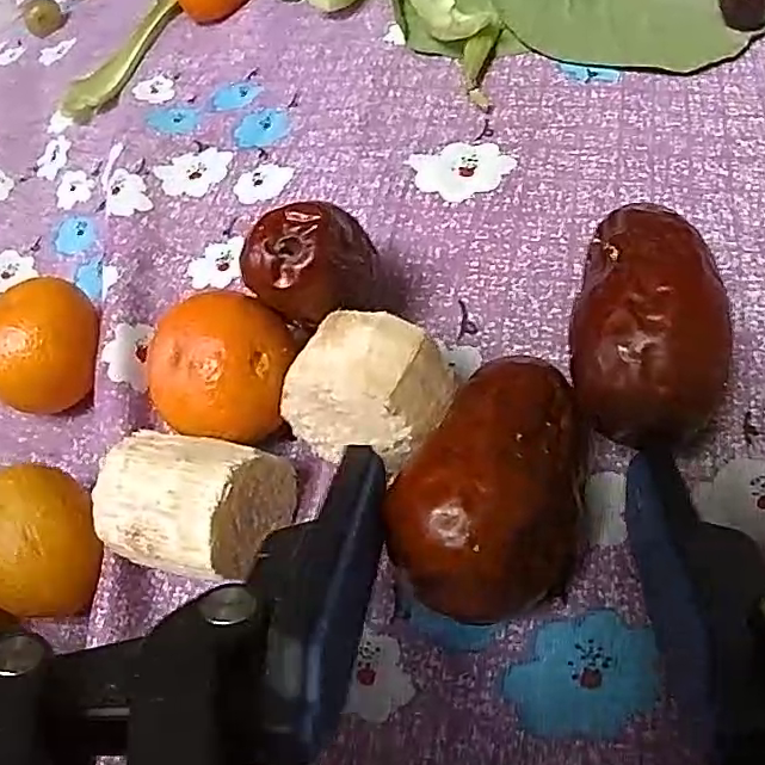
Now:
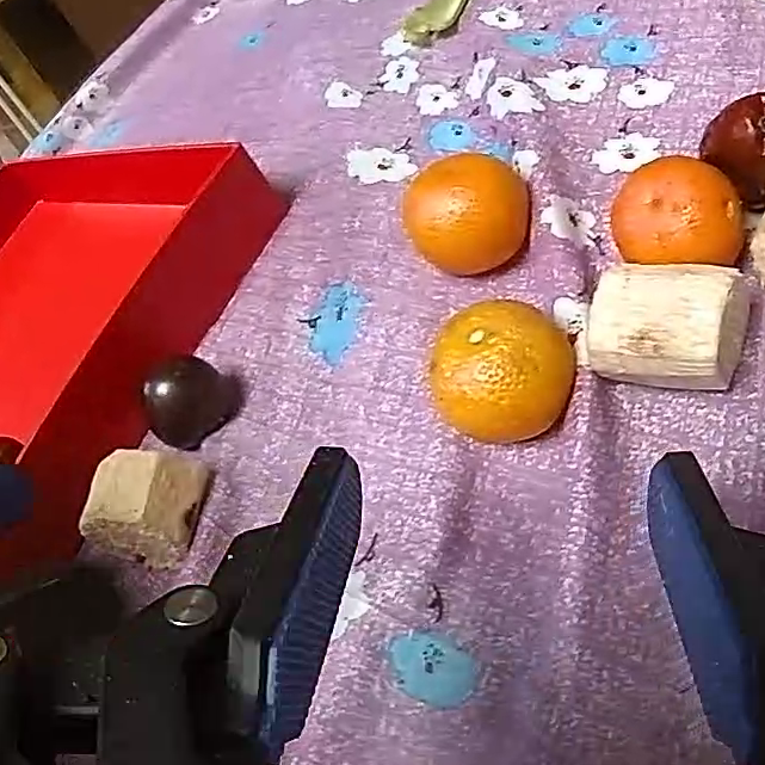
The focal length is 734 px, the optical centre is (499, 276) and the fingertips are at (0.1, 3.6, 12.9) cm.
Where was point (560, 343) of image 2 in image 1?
[75, 520]
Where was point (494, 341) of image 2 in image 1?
out of view
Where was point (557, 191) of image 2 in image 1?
[130, 318]
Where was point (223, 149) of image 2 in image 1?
out of view
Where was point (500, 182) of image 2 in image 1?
[57, 316]
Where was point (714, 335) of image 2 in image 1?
[203, 539]
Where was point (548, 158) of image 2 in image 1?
[132, 275]
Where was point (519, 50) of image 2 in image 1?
[155, 131]
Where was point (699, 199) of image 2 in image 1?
[220, 354]
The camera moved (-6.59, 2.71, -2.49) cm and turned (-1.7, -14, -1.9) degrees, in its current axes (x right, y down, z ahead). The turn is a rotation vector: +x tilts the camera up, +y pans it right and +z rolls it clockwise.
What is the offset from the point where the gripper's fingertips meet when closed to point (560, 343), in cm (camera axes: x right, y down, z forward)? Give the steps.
Same point in image 1: (75, 520)
Lens distortion: too large to triangulate
Depth ≈ 16.3 cm
Right of the camera = (x − centre x) × depth / focal length = (560 − 499) × 16.3 / 734 = 1.4 cm
Down from the camera = (y − centre y) × depth / focal length = (343 − 276) × 16.3 / 734 = 1.5 cm
From the fingertips = (right, down, depth) − fingertips = (1.4, 1.5, 16.3) − (0.1, 3.6, 12.9) = (1.3, -2.1, 3.4) cm
If I closed now, would that point be between the fingertips? no
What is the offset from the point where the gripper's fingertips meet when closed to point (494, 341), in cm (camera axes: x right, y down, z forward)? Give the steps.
Same point in image 1: out of view, so can't triangulate
Depth ≈ 15.9 cm
Right of the camera = (x − centre x) × depth / focal length = (494 − 499) × 15.9 / 734 = -0.1 cm
Down from the camera = (y − centre y) × depth / focal length = (341 − 276) × 15.9 / 734 = 1.4 cm
From the fingertips = (right, down, depth) − fingertips = (-0.1, 1.4, 15.9) − (0.1, 3.6, 12.9) = (-0.2, -2.2, 3.0) cm
If I closed now, would that point be between the fingertips? no
